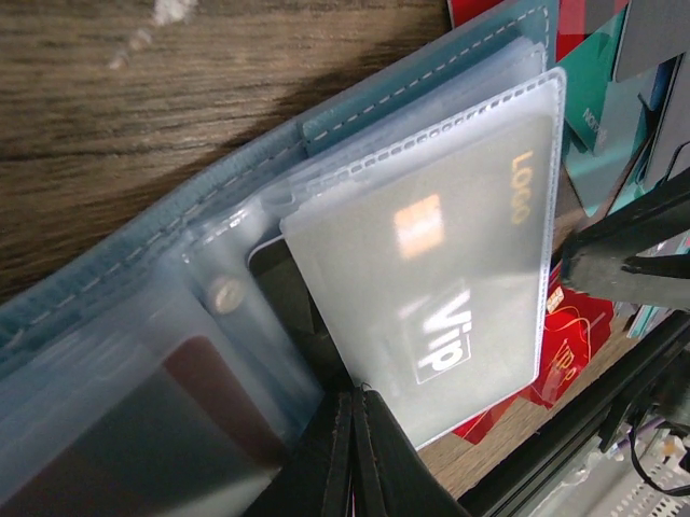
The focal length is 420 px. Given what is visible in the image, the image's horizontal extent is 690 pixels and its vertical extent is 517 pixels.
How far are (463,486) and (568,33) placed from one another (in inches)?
7.33

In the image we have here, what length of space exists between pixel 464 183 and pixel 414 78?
18 mm

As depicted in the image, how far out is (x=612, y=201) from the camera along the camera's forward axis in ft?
0.50

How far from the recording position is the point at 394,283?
7.6 centimetres

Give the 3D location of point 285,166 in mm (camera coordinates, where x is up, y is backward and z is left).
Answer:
(14, -61, 9)

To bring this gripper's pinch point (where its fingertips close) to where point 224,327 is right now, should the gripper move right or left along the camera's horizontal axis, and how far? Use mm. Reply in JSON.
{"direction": "left", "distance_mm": 19}

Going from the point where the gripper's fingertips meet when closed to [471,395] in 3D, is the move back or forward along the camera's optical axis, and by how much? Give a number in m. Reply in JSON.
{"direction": "forward", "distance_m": 0.021}

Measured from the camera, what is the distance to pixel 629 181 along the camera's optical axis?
0.15 m

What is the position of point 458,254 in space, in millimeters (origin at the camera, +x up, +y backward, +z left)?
(1, -79, -20)

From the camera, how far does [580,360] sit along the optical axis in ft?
0.69

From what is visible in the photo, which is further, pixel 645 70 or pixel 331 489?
pixel 645 70

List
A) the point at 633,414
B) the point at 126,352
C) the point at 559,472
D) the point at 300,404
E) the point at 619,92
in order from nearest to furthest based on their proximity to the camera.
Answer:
the point at 126,352 → the point at 300,404 → the point at 619,92 → the point at 559,472 → the point at 633,414

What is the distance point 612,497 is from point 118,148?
782mm

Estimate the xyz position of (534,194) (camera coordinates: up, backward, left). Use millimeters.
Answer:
(12, -76, -33)

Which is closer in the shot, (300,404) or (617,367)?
(300,404)

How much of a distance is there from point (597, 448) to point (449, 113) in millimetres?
401

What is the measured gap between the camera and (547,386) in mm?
194

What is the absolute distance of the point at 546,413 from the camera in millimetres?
230

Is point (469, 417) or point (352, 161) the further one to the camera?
point (469, 417)

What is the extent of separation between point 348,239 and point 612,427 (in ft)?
1.24

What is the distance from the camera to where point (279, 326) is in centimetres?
7.0

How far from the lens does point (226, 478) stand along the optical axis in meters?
0.07

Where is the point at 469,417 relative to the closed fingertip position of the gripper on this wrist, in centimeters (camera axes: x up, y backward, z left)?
(-1.1, -2.9, -3.5)

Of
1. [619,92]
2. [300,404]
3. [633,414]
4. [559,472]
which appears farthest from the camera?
[633,414]

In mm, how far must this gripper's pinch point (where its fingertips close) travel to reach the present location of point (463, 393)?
35

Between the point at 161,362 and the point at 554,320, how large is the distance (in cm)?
14.7

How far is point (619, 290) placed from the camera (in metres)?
0.11
